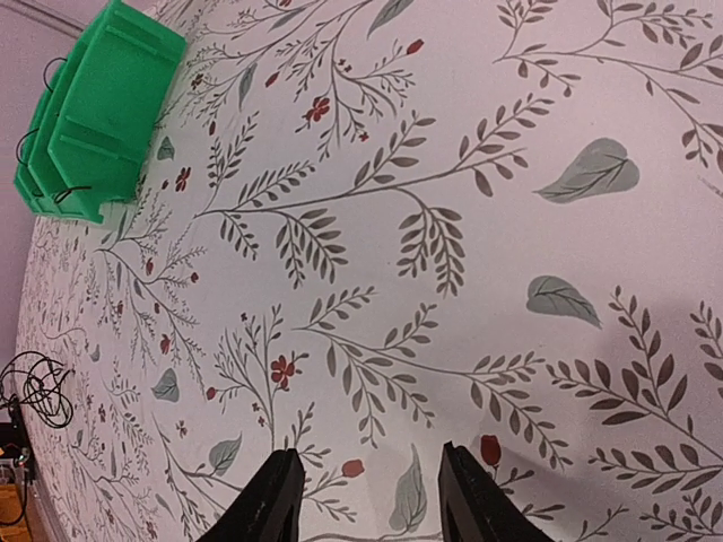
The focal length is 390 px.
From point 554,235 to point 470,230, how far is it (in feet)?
0.086

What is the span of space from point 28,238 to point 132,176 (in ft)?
2.017

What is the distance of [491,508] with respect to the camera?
62 mm

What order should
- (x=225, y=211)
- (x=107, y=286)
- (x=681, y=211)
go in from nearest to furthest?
1. (x=681, y=211)
2. (x=225, y=211)
3. (x=107, y=286)

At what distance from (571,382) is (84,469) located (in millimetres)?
406

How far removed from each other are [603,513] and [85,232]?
0.443 meters

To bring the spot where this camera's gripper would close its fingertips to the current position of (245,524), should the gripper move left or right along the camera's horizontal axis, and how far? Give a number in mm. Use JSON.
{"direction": "left", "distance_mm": 24}

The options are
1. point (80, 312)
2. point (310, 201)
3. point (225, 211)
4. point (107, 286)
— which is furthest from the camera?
point (80, 312)

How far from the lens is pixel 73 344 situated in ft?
0.993

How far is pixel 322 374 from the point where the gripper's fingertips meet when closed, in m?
0.049

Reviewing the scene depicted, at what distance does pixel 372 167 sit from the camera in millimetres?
140

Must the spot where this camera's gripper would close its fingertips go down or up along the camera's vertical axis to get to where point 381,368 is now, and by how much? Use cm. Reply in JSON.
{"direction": "up", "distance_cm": 1.9}

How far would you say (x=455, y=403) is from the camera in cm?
11.0

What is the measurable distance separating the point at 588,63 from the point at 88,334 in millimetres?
386

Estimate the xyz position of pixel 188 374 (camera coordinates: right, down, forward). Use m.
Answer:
(-0.092, 0.056, 0.183)

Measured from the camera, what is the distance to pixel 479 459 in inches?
4.03

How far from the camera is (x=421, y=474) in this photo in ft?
0.364

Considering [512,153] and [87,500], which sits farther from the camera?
[87,500]

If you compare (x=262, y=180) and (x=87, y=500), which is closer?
(x=262, y=180)

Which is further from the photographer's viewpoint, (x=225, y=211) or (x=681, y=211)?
(x=225, y=211)

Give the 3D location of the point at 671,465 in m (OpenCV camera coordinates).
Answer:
(0.084, 0.054, 0.072)

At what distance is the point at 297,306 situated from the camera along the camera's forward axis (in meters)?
0.149

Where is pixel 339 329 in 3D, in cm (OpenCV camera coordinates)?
(-0.8, 2.2, 13.7)

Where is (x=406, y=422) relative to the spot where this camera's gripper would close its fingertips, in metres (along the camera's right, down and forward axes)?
(0.012, -0.002, 0.024)

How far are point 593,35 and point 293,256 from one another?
14.3cm

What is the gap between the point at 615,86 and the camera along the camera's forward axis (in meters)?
0.095

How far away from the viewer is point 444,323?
0.382 ft
